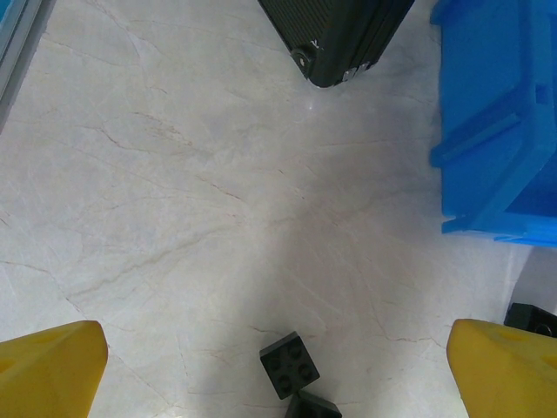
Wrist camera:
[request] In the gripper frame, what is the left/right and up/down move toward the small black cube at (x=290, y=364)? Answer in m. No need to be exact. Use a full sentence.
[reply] To line the gripper up with the small black cube at (x=290, y=364) in its own frame, it should move 0.01 m to the right and 0.13 m down.
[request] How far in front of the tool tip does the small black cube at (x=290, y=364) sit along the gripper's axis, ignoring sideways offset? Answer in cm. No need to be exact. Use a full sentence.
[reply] Only counting the approach direction, the small black cube at (x=290, y=364) is forward of the fingertip plane by 10 cm.
